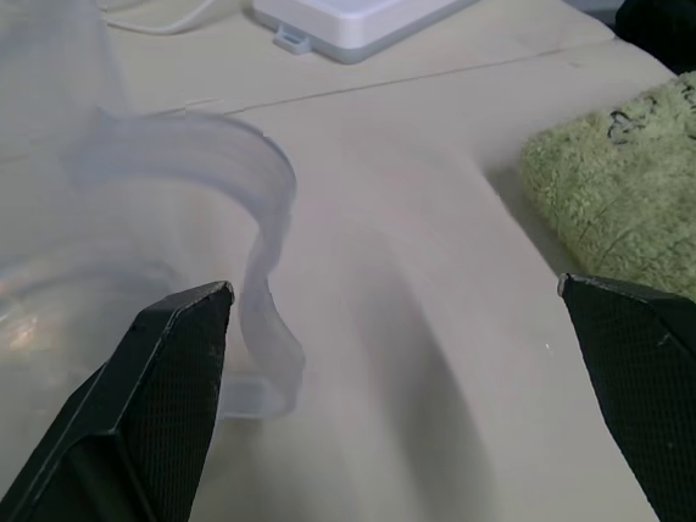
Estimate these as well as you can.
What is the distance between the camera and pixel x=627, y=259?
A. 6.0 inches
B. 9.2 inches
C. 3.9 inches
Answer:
A. 6.0 inches
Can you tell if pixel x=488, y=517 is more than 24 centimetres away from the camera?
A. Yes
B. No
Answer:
B. No
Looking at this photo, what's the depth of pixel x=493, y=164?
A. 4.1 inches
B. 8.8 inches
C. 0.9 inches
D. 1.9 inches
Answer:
B. 8.8 inches
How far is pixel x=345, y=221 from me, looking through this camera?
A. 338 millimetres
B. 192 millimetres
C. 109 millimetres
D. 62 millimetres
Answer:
B. 192 millimetres
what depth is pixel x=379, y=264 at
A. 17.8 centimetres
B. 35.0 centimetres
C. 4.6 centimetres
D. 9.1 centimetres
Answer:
A. 17.8 centimetres
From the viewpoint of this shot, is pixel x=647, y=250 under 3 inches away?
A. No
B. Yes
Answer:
A. No
